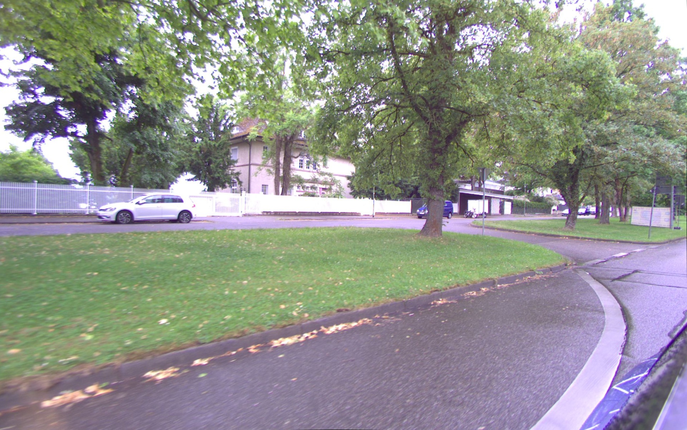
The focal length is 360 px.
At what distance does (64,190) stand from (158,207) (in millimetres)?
5997

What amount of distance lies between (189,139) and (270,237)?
24663 mm

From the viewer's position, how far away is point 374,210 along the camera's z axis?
3119 cm

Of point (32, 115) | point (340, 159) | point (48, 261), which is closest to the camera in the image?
point (48, 261)

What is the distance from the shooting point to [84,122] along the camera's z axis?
64.2 feet

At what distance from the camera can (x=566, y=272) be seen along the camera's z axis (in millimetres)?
9172

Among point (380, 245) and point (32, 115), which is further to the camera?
point (32, 115)

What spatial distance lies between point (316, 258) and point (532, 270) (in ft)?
17.8

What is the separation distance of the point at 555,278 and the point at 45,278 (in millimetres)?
9912

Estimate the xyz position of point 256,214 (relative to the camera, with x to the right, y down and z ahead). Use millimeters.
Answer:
(-5986, 280, 25774)

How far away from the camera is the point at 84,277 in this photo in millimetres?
5410

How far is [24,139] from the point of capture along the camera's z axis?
2008 centimetres

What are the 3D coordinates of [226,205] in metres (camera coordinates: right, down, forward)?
(-7.87, -0.39, 24.86)

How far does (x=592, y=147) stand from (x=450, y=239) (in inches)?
585

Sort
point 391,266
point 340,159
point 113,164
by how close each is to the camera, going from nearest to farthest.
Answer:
point 391,266 < point 113,164 < point 340,159

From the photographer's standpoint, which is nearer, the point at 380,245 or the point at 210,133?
the point at 380,245

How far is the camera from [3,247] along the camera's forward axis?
273 inches

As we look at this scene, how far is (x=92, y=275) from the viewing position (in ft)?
18.3

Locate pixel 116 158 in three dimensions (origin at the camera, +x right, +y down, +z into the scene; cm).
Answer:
(-1815, -408, 2900)

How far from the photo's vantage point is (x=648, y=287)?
726 centimetres

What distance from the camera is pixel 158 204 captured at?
16.8m

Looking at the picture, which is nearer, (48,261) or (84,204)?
(48,261)

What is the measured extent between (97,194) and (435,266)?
63.4 ft
